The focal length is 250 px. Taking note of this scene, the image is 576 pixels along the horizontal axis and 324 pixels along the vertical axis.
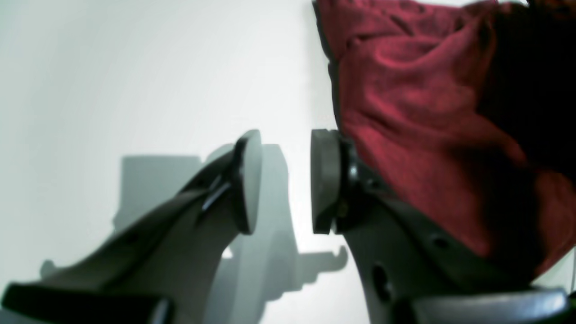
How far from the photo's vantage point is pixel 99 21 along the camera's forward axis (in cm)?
15.4

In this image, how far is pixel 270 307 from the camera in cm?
13.5

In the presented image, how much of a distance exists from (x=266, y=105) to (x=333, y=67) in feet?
0.198

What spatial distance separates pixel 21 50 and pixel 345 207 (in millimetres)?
203

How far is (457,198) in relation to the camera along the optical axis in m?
0.169

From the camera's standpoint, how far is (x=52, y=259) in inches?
4.74

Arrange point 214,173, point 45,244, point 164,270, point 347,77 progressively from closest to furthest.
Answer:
point 164,270
point 214,173
point 45,244
point 347,77

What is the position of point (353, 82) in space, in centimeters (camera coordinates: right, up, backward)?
(4.1, 5.5, -16.3)

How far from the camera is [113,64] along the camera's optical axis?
14.9cm

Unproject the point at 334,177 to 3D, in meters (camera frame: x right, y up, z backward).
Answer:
(0.015, -0.005, -0.087)

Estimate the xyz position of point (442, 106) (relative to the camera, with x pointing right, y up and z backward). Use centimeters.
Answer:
(11.0, 4.3, -17.9)

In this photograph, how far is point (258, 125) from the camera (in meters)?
0.159

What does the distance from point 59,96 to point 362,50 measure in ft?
0.607

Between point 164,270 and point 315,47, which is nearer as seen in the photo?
point 164,270

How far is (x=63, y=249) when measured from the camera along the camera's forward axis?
12.2 centimetres

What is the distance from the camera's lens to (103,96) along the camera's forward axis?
144 mm

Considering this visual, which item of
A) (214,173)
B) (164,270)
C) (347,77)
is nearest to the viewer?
(164,270)

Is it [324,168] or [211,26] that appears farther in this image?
[211,26]

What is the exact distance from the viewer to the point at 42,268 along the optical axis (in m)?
0.119

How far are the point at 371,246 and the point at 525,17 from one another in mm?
265

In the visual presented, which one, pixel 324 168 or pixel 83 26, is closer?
pixel 324 168

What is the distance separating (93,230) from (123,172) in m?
0.033

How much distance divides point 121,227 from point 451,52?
250mm
